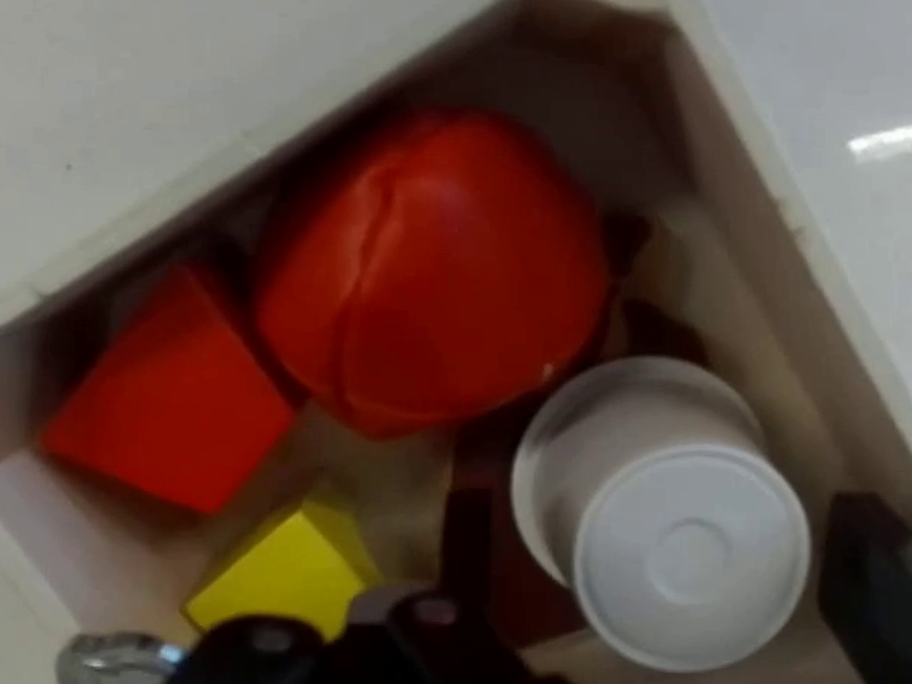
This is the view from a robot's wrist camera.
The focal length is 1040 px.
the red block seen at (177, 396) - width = 0.031 m
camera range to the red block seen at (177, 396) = 0.170 m
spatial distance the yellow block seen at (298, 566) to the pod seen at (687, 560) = 0.071 m
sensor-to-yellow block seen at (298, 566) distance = 0.189 m
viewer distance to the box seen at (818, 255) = 0.150 m
